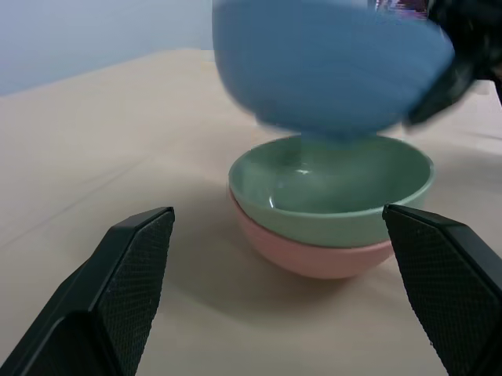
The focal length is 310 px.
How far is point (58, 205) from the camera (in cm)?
30.1
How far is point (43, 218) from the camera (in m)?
0.28
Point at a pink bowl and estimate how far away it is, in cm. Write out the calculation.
Pixel: (312, 262)
Edges: (240, 225), (374, 267)
Apparent span = sqrt((374 - 240)**2 + (267 - 225)**2) = 140 px
Physical span ~ 8.3 cm
Depth = focal length * physical span / apparent span = 310 * 8.3 / 140 = 18.4 cm
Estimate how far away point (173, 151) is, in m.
0.39
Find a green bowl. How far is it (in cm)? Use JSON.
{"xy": [316, 192], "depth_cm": 26.3}
